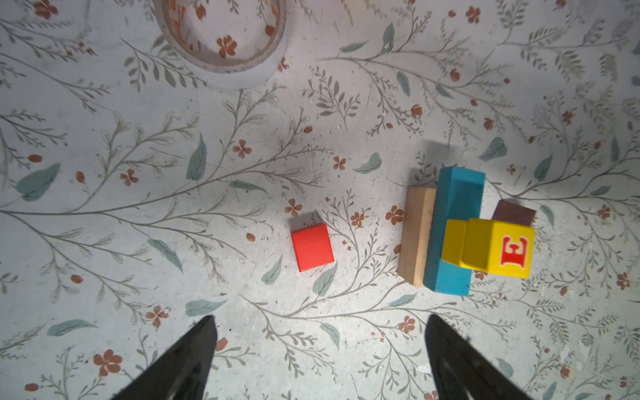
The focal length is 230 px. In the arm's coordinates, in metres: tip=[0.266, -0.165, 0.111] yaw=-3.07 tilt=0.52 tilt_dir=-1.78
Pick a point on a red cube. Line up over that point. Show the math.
Red cube: pixel (312, 246)
Spot straight below the gripper: (300, 271)
Offset right in the picture: about 0.008 m
Offset up in the picture: about 0.018 m
Picture right, in the arm's axes = (cos(yaw), sin(yaw)) = (cos(-3.07), sin(-3.07)) = (-0.997, -0.072)
Picture up, in the arm's axes = (-sin(yaw), cos(yaw)) = (0.072, -0.997)
Move = offset right * picture right + offset up * picture up = 0.008 * (-0.997, -0.072) + 0.018 * (0.072, -0.997) = (-0.007, -0.019) m
Target = tip + move = (0.266, -0.165) + (-0.007, -0.019) = (0.259, -0.184) m
Distance to move = sqrt((-0.007)^2 + (-0.019)^2) = 0.02025 m
Lined up already (within 0.02 m)? 0.02025 >= 0.02, so no
